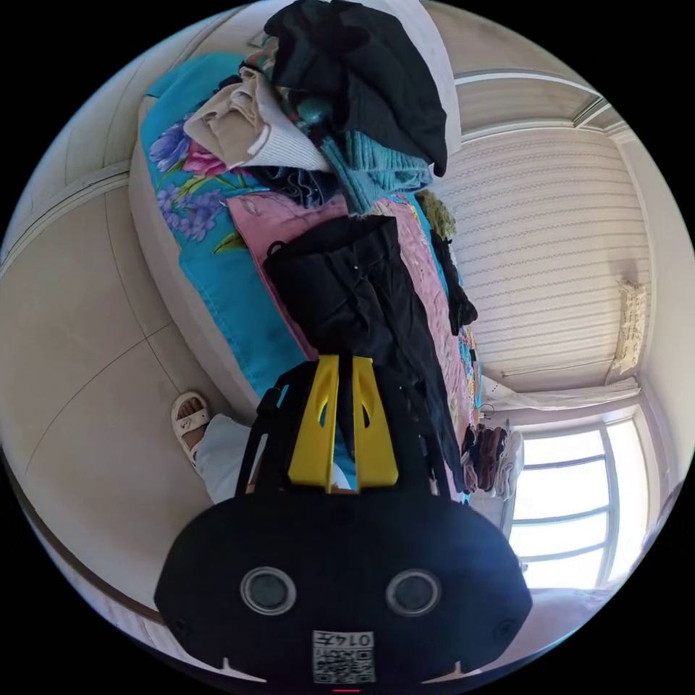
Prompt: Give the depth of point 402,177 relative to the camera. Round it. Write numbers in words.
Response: twenty-five centimetres

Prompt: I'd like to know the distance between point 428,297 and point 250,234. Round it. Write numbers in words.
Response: sixty-three centimetres

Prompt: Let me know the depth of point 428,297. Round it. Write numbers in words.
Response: sixty-eight centimetres

